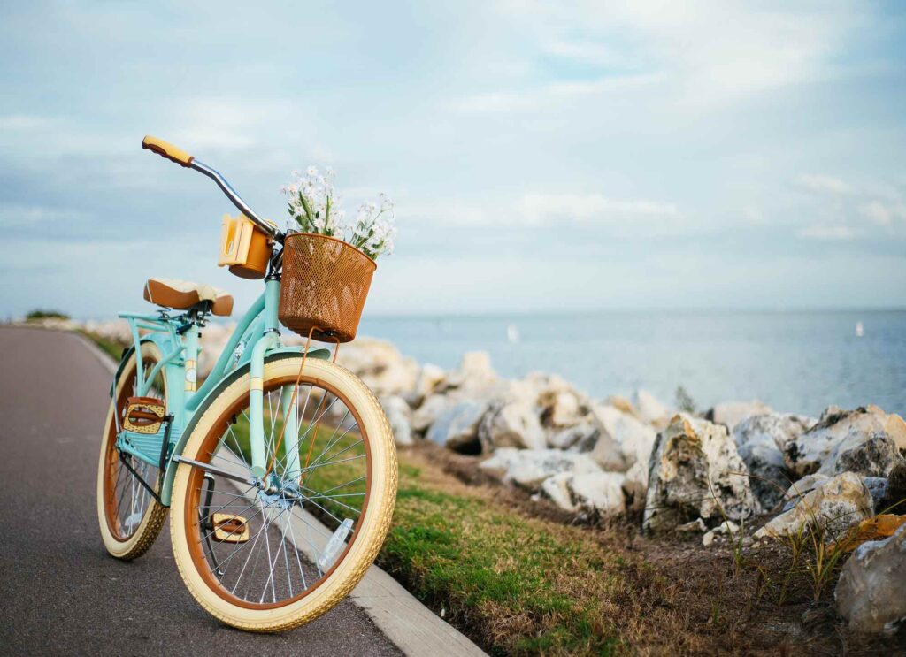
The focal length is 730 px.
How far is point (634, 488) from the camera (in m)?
5.40
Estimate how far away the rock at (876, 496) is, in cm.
391.9
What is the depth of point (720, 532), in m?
4.36
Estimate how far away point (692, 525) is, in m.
4.55
